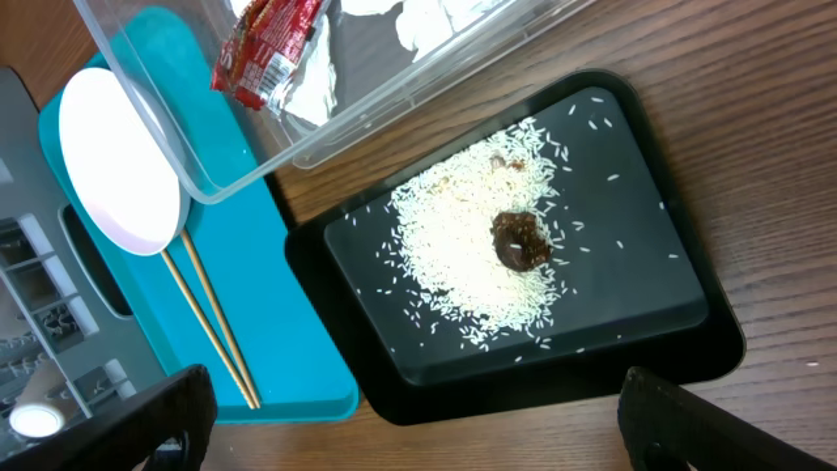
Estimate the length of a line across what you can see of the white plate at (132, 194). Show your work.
Real span: about 18.4 cm
Opposite edges: (65, 87), (164, 247)
Span in the image = sqrt((164 - 65)^2 + (247 - 87)^2) = 188 px
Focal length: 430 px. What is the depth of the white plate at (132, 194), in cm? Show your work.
Distance = focal length * real span / span in the image = 430 * 18.4 / 188 = 42.1 cm
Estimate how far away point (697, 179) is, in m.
0.241
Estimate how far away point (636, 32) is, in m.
0.231
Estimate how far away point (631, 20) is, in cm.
23.0
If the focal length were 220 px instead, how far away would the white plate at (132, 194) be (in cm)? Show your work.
Distance = focal length * real span / span in the image = 220 * 18.4 / 188 = 21.5 cm
